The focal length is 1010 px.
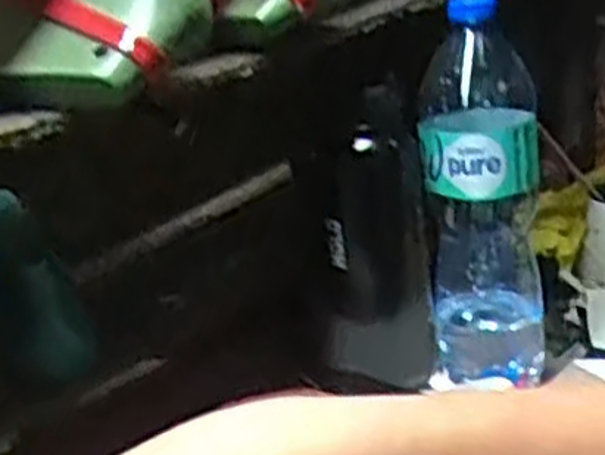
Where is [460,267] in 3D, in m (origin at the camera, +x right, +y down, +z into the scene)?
(0.112, 0.028, 0.715)

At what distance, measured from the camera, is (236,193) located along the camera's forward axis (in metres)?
0.684

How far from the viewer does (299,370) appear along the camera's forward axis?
68.8 cm

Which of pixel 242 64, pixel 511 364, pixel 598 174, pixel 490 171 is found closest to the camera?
pixel 242 64

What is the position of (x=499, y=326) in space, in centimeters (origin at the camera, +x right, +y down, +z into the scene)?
(14.2, 7.1, 72.0)

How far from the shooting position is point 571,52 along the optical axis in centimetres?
87.0

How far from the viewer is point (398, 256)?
0.696 m

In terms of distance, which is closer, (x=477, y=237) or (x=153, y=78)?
(x=153, y=78)

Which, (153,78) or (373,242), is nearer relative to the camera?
(153,78)

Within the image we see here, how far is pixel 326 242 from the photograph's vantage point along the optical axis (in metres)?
0.665

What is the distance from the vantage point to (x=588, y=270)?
2.863 ft

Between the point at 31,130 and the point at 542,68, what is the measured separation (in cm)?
54.2

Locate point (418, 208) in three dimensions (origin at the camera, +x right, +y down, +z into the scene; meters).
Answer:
(0.081, -0.013, 0.695)

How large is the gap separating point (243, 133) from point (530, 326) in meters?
0.248

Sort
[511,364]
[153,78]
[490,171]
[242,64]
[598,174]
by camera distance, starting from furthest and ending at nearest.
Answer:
[598,174] > [511,364] > [490,171] > [242,64] > [153,78]

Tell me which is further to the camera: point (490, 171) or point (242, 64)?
point (490, 171)

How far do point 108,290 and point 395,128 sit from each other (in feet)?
0.754

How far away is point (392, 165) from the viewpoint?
0.681 m

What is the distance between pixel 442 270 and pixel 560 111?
0.267 meters

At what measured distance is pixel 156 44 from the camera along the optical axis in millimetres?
452

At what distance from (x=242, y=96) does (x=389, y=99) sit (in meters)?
0.097

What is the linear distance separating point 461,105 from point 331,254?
0.135 metres

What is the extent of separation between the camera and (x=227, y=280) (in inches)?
27.07
